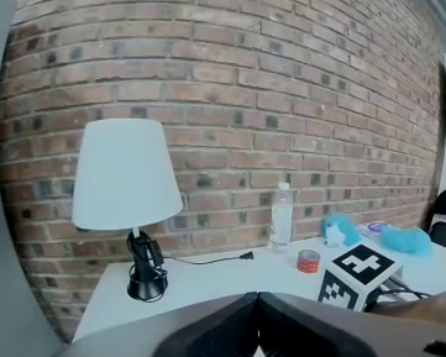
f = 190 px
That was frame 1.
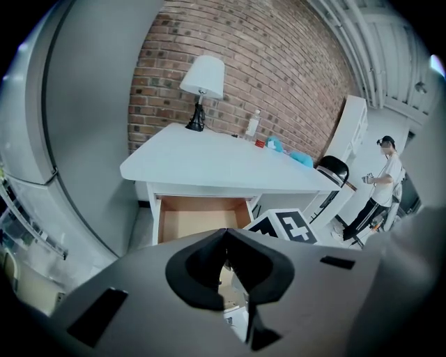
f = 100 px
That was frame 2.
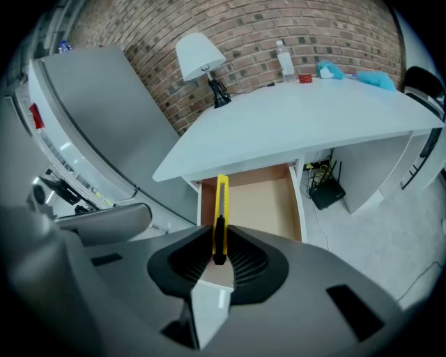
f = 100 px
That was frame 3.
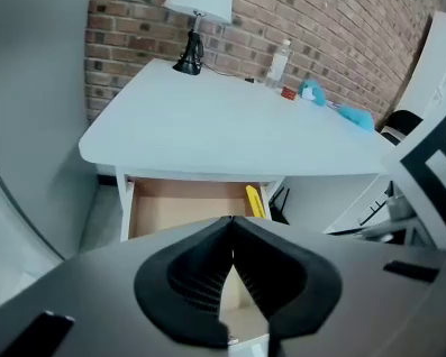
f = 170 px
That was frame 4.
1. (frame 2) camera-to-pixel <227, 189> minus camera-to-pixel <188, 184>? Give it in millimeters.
114 millimetres.
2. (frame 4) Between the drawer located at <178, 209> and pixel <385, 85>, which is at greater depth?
Pixel <385, 85>, it's more distant.
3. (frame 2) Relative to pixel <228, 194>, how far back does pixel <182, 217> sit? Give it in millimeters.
By about 54 millimetres.
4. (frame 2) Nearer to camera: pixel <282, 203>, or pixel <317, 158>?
Should be pixel <282, 203>.
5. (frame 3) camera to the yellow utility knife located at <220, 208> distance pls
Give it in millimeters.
That's 129 millimetres.
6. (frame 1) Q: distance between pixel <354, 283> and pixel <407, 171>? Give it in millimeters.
approx 1070 millimetres
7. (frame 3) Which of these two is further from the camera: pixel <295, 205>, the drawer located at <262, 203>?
The drawer located at <262, 203> is deeper.
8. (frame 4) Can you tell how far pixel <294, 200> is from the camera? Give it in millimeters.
That's 984 millimetres.
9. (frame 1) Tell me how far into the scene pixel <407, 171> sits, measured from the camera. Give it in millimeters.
Around 731 millimetres.
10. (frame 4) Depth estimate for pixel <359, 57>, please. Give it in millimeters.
The camera is 669 millimetres from pixel <359, 57>.
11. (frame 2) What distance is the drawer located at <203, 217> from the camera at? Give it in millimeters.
375 millimetres from the camera.
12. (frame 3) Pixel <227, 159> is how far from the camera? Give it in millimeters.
Approximately 161 millimetres.
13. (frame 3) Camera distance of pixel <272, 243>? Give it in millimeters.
61 millimetres or so.
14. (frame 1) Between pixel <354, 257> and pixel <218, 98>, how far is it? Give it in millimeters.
That's roughly 478 millimetres.
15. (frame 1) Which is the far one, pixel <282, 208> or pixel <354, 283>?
Pixel <282, 208> sits farther back.
